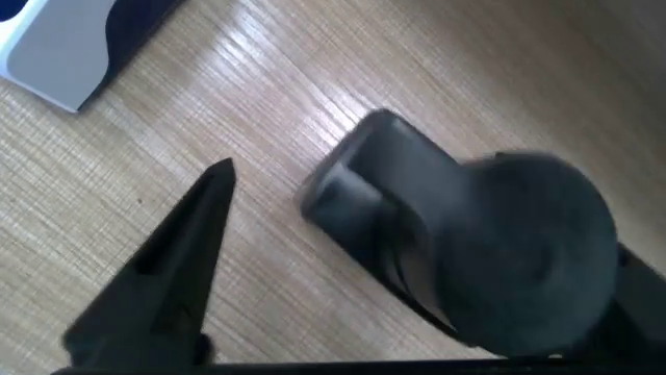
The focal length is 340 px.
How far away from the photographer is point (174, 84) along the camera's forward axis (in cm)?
14.4

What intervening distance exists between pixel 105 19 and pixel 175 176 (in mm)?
69

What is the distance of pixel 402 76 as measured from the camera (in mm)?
165

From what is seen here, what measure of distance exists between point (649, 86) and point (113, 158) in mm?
282

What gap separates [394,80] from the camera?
16.4 centimetres

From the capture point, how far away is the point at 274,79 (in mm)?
152

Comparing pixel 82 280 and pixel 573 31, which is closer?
pixel 82 280

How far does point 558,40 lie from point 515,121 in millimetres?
53

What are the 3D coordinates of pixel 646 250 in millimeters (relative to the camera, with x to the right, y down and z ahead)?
(182, 37, 195)

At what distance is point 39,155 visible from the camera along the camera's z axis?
13.3 cm

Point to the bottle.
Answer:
(416,224)

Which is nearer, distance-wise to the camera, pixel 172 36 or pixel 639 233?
pixel 172 36

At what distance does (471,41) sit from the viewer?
172 mm

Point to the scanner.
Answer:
[52,47]

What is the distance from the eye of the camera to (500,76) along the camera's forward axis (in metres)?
0.175

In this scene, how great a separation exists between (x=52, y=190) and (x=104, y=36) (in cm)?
6.5

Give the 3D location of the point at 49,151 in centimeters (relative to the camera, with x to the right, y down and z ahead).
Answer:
(-11.2, -1.4, 13.4)

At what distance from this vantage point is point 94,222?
0.451 feet
